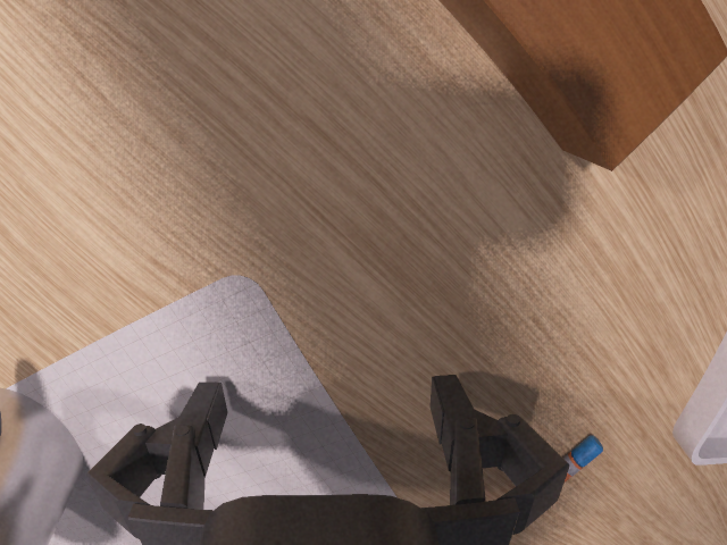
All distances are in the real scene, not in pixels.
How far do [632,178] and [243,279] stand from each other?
141 mm

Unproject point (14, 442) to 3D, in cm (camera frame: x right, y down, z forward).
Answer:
(-14.3, 7.0, 15.3)

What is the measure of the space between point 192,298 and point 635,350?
0.179 meters

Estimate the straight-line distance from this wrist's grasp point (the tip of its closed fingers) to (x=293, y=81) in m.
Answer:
0.108

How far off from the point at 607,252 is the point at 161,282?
0.161 m

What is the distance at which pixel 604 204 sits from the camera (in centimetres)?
15.5

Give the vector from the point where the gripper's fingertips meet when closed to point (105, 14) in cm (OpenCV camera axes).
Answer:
(-6.7, -12.6, -5.1)

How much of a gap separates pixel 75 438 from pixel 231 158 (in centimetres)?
15.1

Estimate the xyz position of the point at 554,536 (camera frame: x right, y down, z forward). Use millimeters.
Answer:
(111, 152, 234)

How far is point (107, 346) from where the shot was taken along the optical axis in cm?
16.7

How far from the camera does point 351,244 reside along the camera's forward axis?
0.156 meters

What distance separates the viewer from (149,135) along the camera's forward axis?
5.41 inches

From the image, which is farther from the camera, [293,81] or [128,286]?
[128,286]

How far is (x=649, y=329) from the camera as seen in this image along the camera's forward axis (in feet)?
0.587

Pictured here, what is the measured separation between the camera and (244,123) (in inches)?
5.45

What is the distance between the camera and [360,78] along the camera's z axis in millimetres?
135

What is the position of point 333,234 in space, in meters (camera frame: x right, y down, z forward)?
(-0.010, -0.012, 0.155)

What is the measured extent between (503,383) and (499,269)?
0.050 metres

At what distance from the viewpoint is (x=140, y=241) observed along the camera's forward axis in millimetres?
151

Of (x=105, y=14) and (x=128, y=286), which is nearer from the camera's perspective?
(x=105, y=14)

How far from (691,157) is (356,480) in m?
0.193

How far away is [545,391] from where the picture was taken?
0.187 meters
